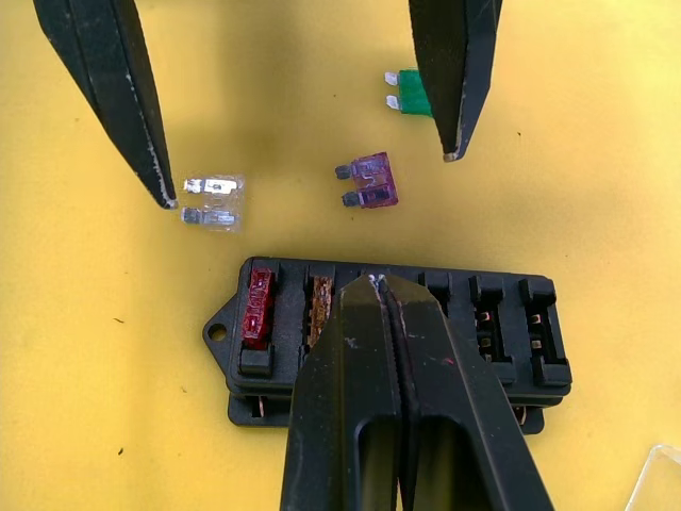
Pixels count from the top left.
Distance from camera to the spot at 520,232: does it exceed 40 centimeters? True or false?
false

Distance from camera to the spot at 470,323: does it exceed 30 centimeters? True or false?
false

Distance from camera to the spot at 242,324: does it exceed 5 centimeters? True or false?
true

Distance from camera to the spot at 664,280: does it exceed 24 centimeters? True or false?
false

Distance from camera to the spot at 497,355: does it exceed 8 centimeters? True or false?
true

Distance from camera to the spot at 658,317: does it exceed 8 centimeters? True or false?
true

